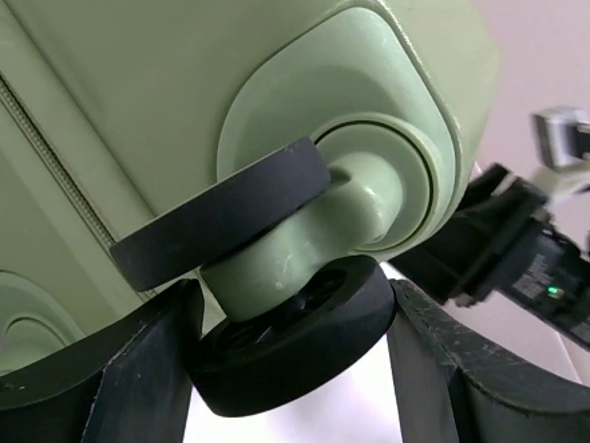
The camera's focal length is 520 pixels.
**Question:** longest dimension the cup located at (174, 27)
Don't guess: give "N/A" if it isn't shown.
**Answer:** N/A

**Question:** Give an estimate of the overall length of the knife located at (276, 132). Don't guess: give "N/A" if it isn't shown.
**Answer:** N/A

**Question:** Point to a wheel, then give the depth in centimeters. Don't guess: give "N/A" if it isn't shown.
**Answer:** (289, 339), 10.8 cm

